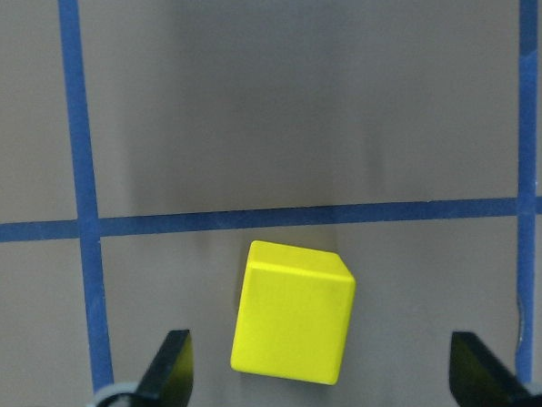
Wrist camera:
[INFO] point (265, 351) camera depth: 181 mm
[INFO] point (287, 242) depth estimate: 223 mm
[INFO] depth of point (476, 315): 230 mm
